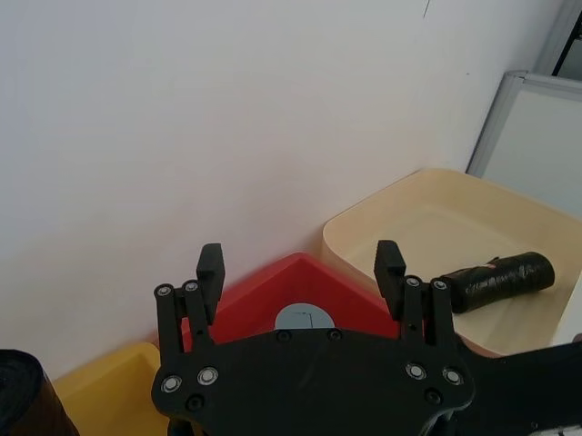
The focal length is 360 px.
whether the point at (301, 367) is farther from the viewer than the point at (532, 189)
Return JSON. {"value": false}
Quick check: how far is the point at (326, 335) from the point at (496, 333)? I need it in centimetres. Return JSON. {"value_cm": 38.9}
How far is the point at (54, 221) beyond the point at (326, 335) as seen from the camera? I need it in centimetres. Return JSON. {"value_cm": 5.7}
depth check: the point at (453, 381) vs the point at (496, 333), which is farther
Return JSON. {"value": "point at (496, 333)"}
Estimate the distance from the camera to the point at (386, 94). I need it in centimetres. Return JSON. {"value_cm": 40.4}
